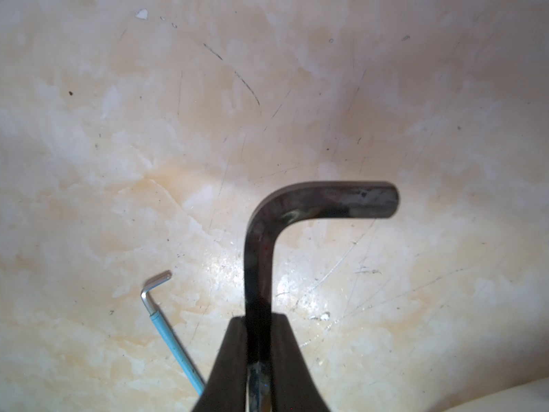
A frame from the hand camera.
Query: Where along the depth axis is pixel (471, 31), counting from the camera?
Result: Around 0.138 m
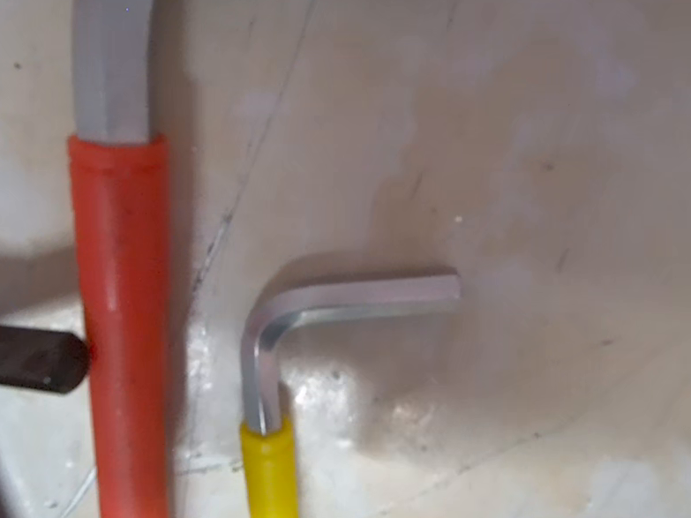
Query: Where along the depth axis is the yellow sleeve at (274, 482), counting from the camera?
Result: Around 0.108 m
